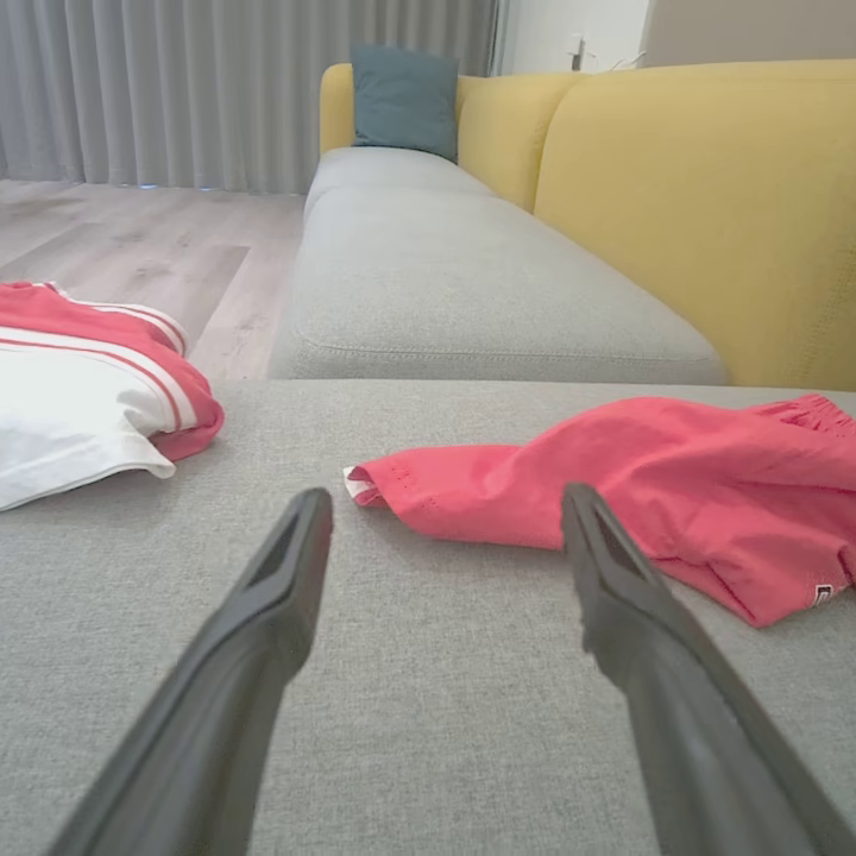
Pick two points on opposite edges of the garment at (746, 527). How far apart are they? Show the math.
Actual size: about 10.2 cm
Opposite edges: (745, 410), (748, 621)
Apparent size = sqrt((748 - 745)^2 + (621 - 410)^2) = 211 px
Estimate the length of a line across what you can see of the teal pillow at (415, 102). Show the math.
Actual size: about 43.1 cm
Opposite edges: (355, 102), (455, 103)
Apparent size = sqrt((455 - 355)^2 + (103 - 102)^2) = 100 px
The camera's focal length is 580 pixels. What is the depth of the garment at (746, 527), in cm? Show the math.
Depth = focal length * actual size / apparent size = 580 * 10.2 / 211 = 28.0 cm
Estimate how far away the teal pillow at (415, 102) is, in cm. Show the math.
Depth = focal length * actual size / apparent size = 580 * 43.1 / 100 = 250.0 cm
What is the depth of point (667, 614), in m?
0.075
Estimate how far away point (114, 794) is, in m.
0.055
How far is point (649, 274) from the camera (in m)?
0.981
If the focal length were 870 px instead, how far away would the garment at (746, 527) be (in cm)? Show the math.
Depth = focal length * actual size / apparent size = 870 * 10.2 / 211 = 42.1 cm
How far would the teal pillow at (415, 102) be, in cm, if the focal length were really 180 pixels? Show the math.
Depth = focal length * actual size / apparent size = 180 * 43.1 / 100 = 77.6 cm
